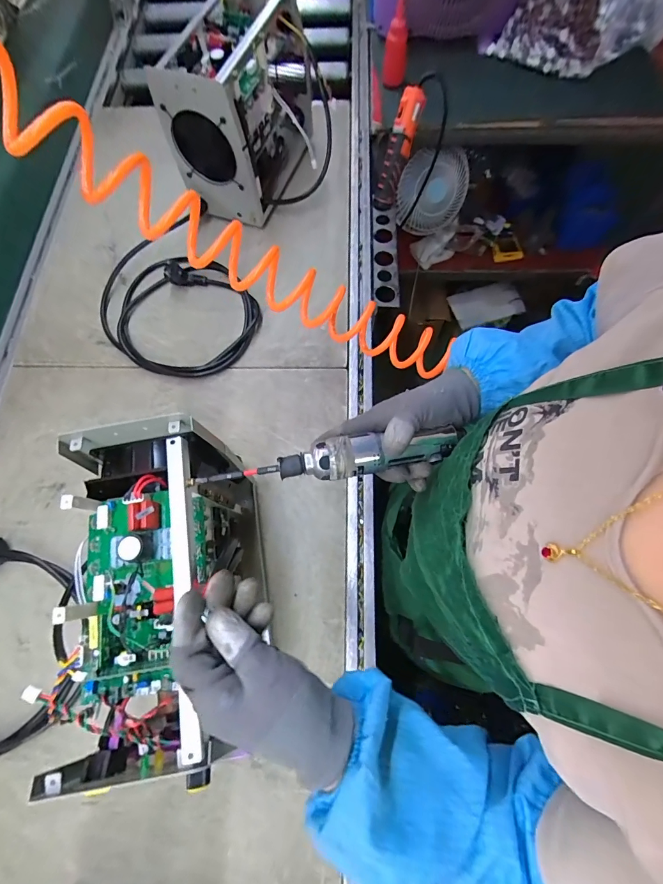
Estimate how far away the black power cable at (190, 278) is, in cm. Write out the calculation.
Opposite edges: (102, 292), (253, 339)
True span ≈ 29.0 cm
Span in pixels = √((253 − 102)² + (339 − 292)²) = 158 px
Focal length ≈ 370 px
Depth = focal length × true span ÷ span in pixels = 370 × 29.0 ÷ 158 = 67.9 cm
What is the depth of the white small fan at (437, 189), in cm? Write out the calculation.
Opposite edges: (424, 148), (424, 236)
True span ≈ 23.0 cm
Span in pixels = 236 − 148 = 88 px
Depth = focal length × true span ÷ span in pixels = 370 × 23.0 ÷ 88 = 96.7 cm
